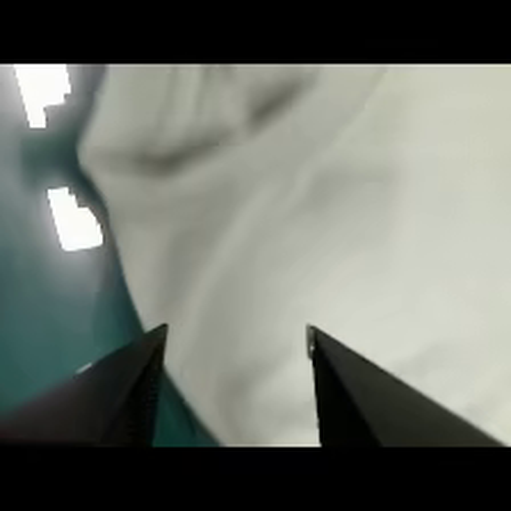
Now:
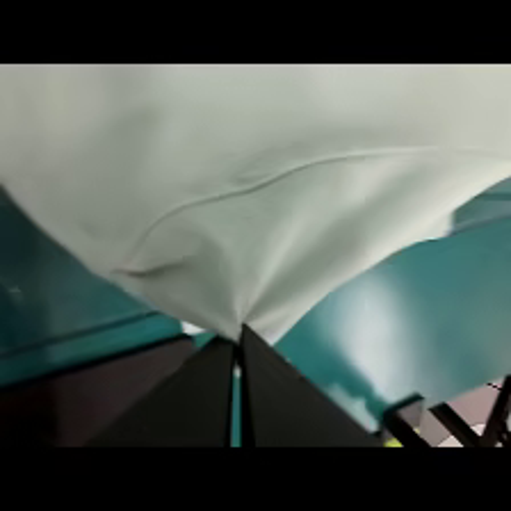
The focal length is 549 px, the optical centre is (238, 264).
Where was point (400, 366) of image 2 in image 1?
out of view
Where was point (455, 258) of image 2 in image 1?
out of view
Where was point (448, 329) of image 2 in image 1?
out of view
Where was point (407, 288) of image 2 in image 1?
out of view
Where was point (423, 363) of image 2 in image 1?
out of view
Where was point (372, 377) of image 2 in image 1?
out of view
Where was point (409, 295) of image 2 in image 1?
out of view
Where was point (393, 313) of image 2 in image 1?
out of view
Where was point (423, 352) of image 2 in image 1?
out of view
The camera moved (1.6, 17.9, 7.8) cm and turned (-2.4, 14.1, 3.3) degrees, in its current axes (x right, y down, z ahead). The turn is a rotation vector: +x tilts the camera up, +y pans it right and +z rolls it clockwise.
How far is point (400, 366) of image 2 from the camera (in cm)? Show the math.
In image 1: out of view, so can't triangulate
Estimated depth ≈ 41.9 cm
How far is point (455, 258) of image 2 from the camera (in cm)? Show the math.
In image 1: out of view, so can't triangulate
Estimated depth ≈ 39.2 cm
